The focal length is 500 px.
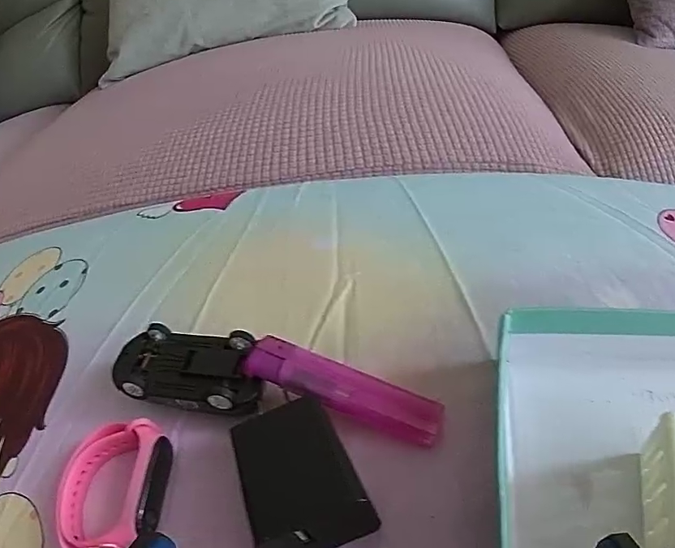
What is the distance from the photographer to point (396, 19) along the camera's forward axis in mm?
760

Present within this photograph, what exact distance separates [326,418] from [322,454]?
1.5cm

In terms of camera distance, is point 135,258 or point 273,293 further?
point 135,258

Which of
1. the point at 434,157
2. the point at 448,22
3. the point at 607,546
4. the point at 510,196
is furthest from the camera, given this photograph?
the point at 448,22

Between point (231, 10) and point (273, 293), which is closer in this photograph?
point (273, 293)

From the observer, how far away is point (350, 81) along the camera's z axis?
49.9cm

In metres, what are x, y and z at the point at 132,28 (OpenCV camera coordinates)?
(-0.320, -0.404, 0.675)

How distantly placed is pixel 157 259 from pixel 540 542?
0.869 ft

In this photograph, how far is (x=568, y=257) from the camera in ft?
0.816

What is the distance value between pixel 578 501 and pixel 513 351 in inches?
2.65

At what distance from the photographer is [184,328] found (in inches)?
9.92

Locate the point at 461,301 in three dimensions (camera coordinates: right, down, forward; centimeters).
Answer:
(5.9, 1.2, 23.4)

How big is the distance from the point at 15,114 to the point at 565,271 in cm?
109.5

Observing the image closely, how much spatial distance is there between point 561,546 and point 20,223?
20.53 inches

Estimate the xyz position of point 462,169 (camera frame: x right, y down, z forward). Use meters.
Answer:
(0.093, -0.083, 0.373)

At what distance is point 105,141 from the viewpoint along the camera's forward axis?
51.6 cm

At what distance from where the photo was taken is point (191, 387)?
199mm

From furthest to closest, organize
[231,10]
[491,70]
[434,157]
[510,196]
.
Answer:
1. [231,10]
2. [491,70]
3. [434,157]
4. [510,196]

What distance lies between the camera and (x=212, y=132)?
45.9 centimetres

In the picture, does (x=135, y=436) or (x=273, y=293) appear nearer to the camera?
(x=135, y=436)

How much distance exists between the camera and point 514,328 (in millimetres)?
189

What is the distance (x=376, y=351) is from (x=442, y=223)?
0.327 ft

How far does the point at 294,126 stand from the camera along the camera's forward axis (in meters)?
0.435
